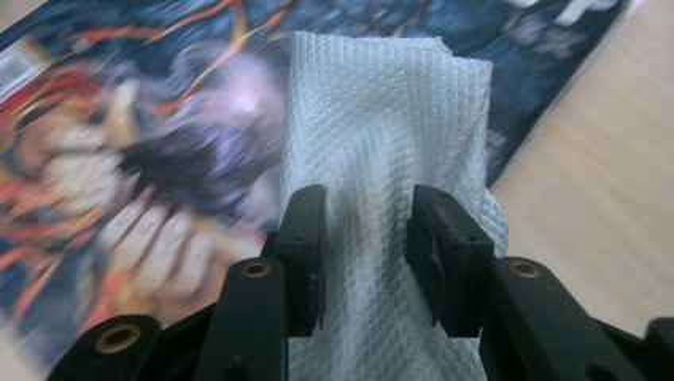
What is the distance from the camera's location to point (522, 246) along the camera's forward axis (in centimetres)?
12.3

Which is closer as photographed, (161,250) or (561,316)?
(561,316)

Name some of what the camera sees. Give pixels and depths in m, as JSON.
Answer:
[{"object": "folded white cloth", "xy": [390, 119], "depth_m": 0.103}]

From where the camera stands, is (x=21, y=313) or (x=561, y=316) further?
(x=21, y=313)

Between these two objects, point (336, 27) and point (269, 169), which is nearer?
point (269, 169)

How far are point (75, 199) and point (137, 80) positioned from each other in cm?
4.9

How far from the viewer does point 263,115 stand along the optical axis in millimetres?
128

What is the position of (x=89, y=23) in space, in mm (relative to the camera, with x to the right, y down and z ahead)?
(-100, -68, 139)

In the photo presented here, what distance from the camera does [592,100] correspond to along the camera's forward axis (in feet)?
0.467

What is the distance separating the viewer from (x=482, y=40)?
140 mm

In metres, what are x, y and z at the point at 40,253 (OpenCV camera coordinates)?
(-0.096, 0.020, 0.112)

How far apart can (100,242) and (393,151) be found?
0.099m

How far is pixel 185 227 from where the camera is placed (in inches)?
4.52

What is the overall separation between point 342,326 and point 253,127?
7.6cm

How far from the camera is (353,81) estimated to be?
104mm

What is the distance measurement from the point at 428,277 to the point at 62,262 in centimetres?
11.4

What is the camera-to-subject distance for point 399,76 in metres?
0.101

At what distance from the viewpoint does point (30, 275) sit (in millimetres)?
109
